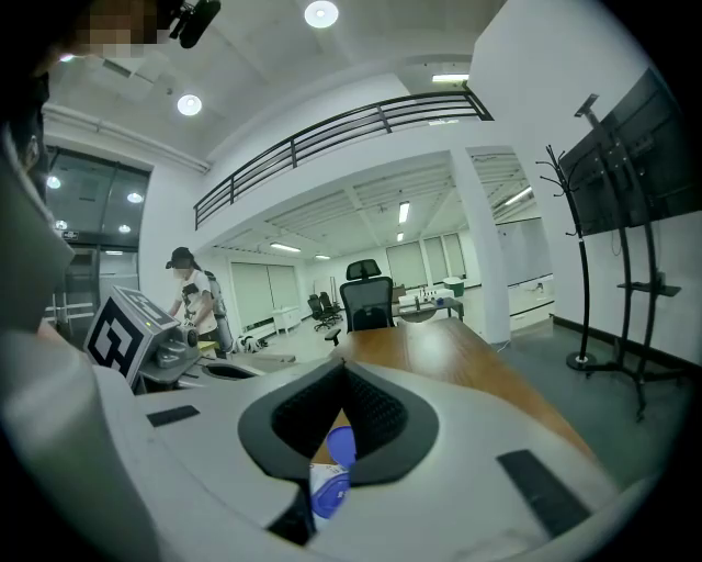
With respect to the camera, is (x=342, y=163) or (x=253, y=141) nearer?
(x=342, y=163)

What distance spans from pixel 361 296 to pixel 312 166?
1.877 meters

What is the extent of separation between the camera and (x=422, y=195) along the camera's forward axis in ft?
10.364

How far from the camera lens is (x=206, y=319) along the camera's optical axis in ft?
3.934

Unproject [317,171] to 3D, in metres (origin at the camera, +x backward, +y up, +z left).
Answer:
(-1.987, 1.447, 0.400)

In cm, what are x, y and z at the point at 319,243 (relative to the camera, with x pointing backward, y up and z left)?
(-480.8, 107.5, 81.8)

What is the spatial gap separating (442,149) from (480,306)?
3.837m

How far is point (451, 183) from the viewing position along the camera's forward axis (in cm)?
259.5

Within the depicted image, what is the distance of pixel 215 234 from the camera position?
267.4cm

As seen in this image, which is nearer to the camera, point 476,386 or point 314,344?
point 476,386

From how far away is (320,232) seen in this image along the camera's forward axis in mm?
4214

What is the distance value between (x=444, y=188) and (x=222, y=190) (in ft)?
15.321

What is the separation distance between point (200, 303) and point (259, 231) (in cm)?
269.8

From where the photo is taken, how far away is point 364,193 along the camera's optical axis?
2826mm

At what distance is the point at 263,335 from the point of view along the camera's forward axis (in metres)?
4.954

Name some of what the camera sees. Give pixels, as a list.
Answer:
- pack [327, 489]

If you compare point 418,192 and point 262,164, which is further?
point 418,192

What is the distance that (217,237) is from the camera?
8.943 feet
